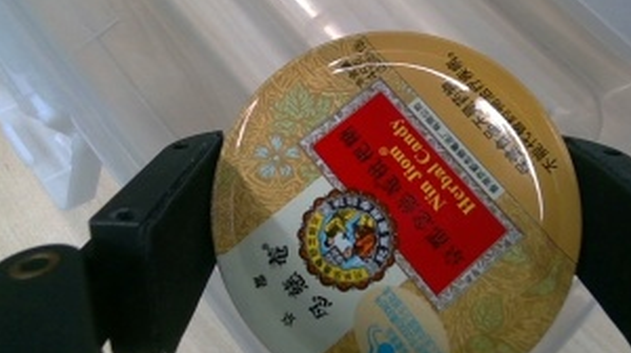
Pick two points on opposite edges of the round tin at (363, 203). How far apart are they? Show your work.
True size ≈ 6.4 cm
Edge pixels: (215, 203), (577, 203)
Apparent size = 577 - 215 = 362 px
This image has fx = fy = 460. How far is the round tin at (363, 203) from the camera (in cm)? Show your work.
Depth = focal length · true size / apparent size = 460 · 6.4 / 362 = 8.1 cm
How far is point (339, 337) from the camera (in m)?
0.078
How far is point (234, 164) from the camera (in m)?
0.083
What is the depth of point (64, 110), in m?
0.128
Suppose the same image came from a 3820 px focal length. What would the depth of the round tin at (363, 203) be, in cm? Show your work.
Depth = focal length · true size / apparent size = 3820 · 6.4 / 362 = 67.5 cm
